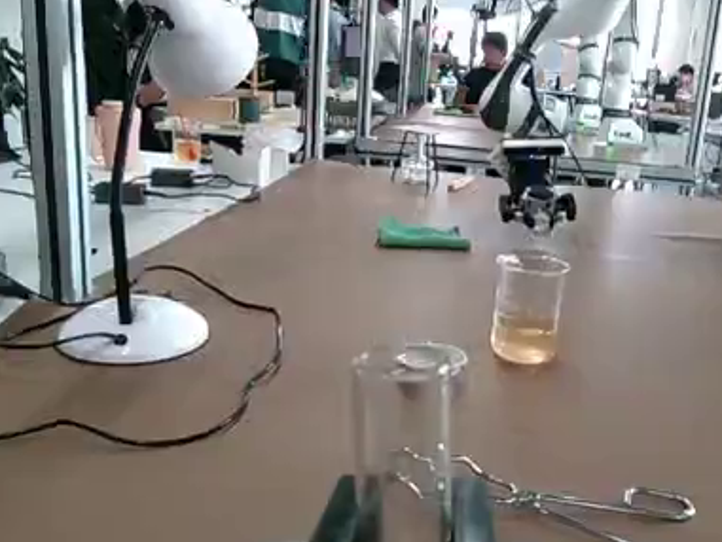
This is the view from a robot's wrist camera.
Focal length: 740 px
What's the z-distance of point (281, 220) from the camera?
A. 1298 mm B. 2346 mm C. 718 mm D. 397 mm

A.

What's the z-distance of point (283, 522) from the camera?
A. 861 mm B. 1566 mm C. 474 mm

C.

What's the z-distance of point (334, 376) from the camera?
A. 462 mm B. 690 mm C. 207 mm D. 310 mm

B.

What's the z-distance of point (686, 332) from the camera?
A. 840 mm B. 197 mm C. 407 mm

A.

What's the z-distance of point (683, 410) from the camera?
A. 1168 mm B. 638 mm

B.

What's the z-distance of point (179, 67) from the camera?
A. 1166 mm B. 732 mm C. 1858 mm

B.

